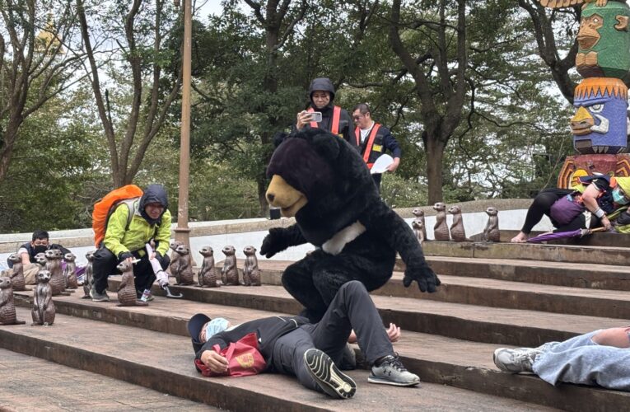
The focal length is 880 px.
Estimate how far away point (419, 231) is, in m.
11.05
